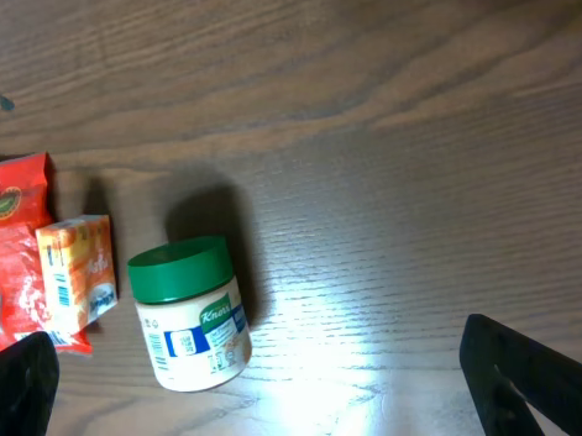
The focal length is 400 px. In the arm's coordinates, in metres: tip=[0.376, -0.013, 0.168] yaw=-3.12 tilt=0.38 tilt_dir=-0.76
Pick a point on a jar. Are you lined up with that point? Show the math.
Jar: at (184, 287)
Where the gripper would land: (323, 223)
Gap right in the picture ≈ -0.072 m
Gap up in the picture ≈ -0.030 m
Picture right, in the arm's axes = (cos(yaw), sin(yaw)) = (cos(-3.12), sin(-3.12)) = (-1.000, -0.022)
Picture up, in the arm's axes = (-sin(yaw), cos(yaw)) = (0.022, -1.000)
Move = gap right × picture right + gap up × picture up = -0.072 × (-1.000, -0.022) + (-0.030) × (0.022, -1.000) = (0.071, 0.032) m
Target = tip + move = (0.376, -0.013) + (0.071, 0.032) = (0.447, 0.019) m
Length of the move = √(0.071² + 0.032²) = 0.078 m
Lined up (within 0.02 m)? 0.078 ≥ 0.02, so no
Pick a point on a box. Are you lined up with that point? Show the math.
Box: at (74, 240)
Where the gripper would land: (323, 223)
Gap right in the picture ≈ -0.164 m
Gap up in the picture ≈ -0.014 m
Picture right, in the arm's axes = (cos(yaw), sin(yaw)) = (cos(-3.12), sin(-3.12)) = (-1.000, -0.022)
Picture up, in the arm's axes = (-sin(yaw), cos(yaw)) = (0.022, -1.000)
Move = gap right × picture right + gap up × picture up = -0.164 × (-1.000, -0.022) + (-0.014) × (0.022, -1.000) = (0.164, 0.018) m
Target = tip + move = (0.376, -0.013) + (0.164, 0.018) = (0.540, 0.005) m
Length of the move = √(0.164² + 0.018²) = 0.165 m
Lined up (within 0.02 m)? 0.165 ≥ 0.02, so no
